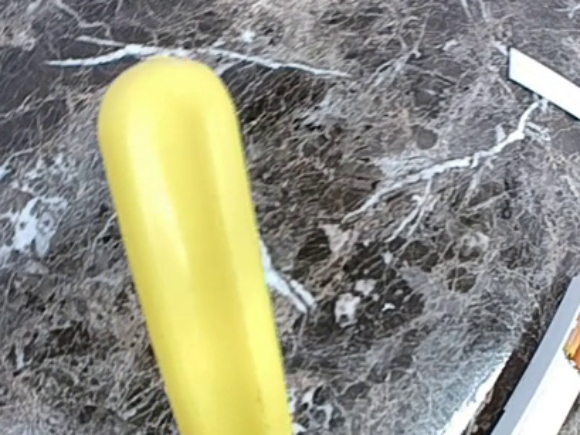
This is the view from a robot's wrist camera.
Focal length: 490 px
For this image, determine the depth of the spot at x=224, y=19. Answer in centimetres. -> 26.8 centimetres
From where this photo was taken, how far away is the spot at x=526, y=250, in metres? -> 0.272 metres
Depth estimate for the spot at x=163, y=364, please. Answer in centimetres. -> 6.1 centimetres
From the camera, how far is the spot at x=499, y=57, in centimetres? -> 31.3 centimetres
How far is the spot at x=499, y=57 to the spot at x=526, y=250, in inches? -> 5.5 inches
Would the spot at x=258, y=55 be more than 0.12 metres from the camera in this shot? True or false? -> True
